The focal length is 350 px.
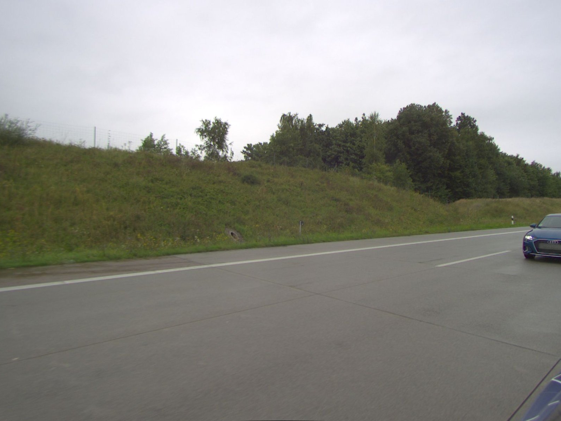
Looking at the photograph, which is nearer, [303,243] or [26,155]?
[303,243]

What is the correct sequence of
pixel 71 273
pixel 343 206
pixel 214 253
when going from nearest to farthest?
pixel 71 273 → pixel 214 253 → pixel 343 206

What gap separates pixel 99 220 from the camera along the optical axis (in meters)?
14.8

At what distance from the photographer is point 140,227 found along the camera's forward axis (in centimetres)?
1518

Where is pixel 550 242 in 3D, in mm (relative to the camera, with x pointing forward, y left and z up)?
(10301, -8043, -914)

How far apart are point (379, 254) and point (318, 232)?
9819 millimetres

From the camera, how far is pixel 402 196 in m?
34.9

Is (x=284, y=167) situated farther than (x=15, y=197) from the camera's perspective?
Yes

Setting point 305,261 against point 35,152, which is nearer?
point 305,261

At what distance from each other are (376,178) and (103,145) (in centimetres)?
2771

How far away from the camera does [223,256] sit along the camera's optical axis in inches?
424

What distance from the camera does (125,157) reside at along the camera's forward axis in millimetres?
21741

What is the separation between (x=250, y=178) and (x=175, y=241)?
11.3 meters

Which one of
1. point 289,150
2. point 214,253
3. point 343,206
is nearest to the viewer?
point 214,253

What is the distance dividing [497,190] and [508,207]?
24601mm

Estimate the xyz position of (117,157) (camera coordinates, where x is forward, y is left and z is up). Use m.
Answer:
(21.53, 10.02, 3.17)

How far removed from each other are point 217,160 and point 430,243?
17.6 meters

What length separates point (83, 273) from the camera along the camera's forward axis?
789cm

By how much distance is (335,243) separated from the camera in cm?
1493

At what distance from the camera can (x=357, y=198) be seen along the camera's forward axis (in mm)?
30369

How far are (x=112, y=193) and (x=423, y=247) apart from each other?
14604 mm

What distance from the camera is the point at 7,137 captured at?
59.6ft

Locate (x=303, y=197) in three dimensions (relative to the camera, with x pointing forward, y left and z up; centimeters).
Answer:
(2577, -170, 92)
